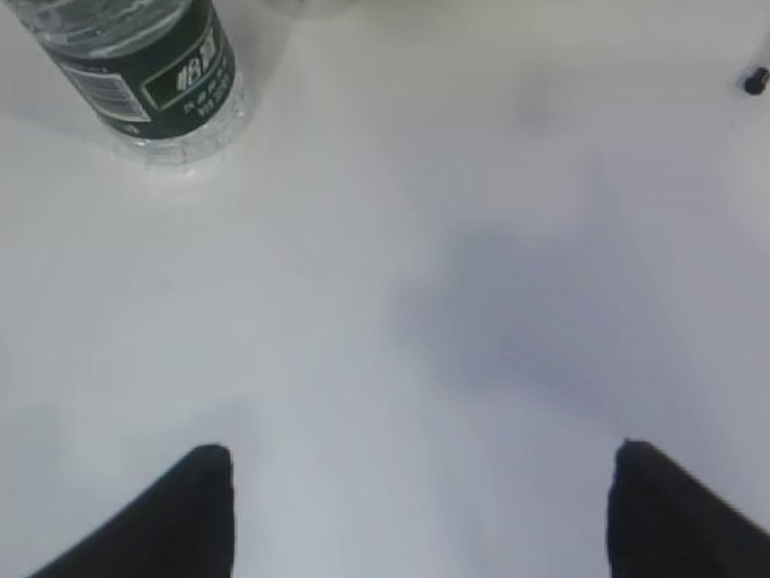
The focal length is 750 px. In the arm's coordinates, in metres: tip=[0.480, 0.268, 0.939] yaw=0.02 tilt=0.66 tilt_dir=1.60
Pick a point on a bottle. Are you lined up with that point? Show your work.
Bottle: at (126, 25)
Going straight down, the gripper lands at: (418, 512)
Error right in the image ≈ -0.089 m
Error up in the image ≈ 0.141 m
Image right, in the arm's axes = (cos(yaw), sin(yaw)) = (cos(0.02), sin(0.02)) = (1.000, 0.020)
Image up, in the arm's axes = (-sin(yaw), cos(yaw)) = (-0.020, 1.000)
Move = error right * image right + error up * image up = -0.089 * (1.000, 0.020) + 0.141 * (-0.020, 1.000) = (-0.092, 0.139) m
Target = tip + move = (0.480, 0.268) + (-0.092, 0.139) = (0.388, 0.407) m
Length of the move = sqrt((-0.092)^2 + 0.139^2) = 0.167 m
Lined up (within 0.02 m)? 0.167 >= 0.02, so no
